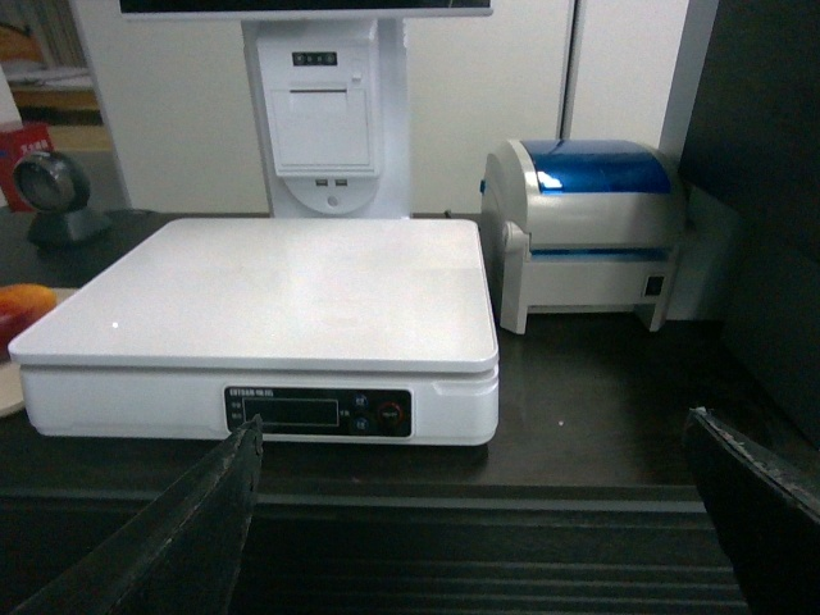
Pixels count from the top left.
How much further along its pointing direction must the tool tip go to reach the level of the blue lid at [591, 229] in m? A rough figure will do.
0.39 m
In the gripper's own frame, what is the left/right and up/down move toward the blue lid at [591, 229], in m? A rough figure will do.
0.15 m right, 0.10 m down
